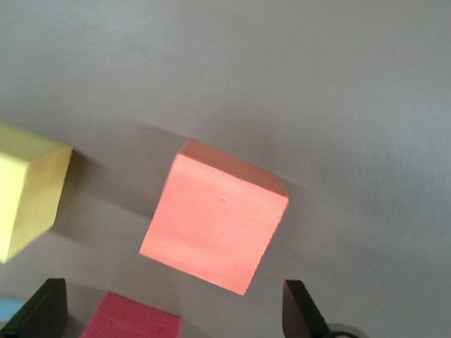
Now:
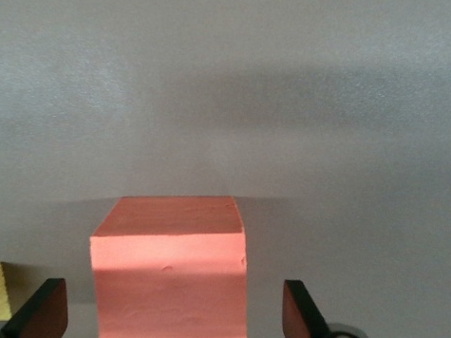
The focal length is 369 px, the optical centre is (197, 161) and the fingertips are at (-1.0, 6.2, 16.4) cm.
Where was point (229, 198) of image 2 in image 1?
[272, 174]
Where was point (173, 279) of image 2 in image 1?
[222, 210]
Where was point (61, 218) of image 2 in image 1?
[135, 134]
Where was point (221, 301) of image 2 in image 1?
[248, 241]
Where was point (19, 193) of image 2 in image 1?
[112, 100]
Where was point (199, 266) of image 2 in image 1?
[245, 208]
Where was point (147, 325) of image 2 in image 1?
[187, 234]
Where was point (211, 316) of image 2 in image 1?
[235, 248]
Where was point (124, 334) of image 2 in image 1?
[167, 234]
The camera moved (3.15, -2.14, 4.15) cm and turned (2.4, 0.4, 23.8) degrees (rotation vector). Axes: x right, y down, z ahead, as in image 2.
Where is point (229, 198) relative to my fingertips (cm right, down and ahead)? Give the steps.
In image 1: (272, 174)
Lens distortion: small
With the camera's turn undone = (272, 174) rotated by (-2.4, -0.4, -23.8) degrees = (271, 158)
Disparity in x = 271 − 229 = 42 px
Pixels from centre = 271 − 197 = 74 px
Depth = (focal length × move right − pixels from centre × move ahead) / disparity = (369 × 3.15 − 74 × 4.15) / 42 = (1162.35 − 307.1) / 42 = 855.25 / 42 = 20.4 cm
Right of the camera = (x − centre x) × depth / focal length = (229 − 197) × 20.4 / 369 = 1.8 cm
Down from the camera = (y − centre y) × depth / focal length = (198 − 161) × 20.4 / 369 = 2.0 cm
From the fingertips = (right, down, depth) − fingertips = (1.8, 2.0, 20.4) − (-1.0, 6.2, 16.4) = (2.8, -4.2, 4.0) cm
Between the fingers? no
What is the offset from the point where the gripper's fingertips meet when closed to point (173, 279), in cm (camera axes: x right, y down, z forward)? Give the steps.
In image 1: (222, 210)
Lens distortion: small
With the camera's turn undone = (222, 210) rotated by (-2.4, -0.4, -23.8) degrees = (241, 212)
Disparity in x = 241 − 173 = 68 px
Pixels from centre = 241 − 197 = 44 px
Depth = (focal length × move right − pixels from centre × move ahead) / disparity = (369 × 3.15 − 44 × 4.15) / 68 = (1162.35 − 182.6) / 68 = 979.75 / 68 = 14.4 cm
Right of the camera = (x − centre x) × depth / focal length = (173 − 197) × 14.4 / 369 = -0.9 cm
Down from the camera = (y − centre y) × depth / focal length = (279 − 161) × 14.4 / 369 = 4.6 cm
From the fingertips = (right, down, depth) − fingertips = (-0.9, 4.6, 14.4) − (-1.0, 6.2, 16.4) = (0.1, -1.6, -2.0) cm
Between the fingers? maybe
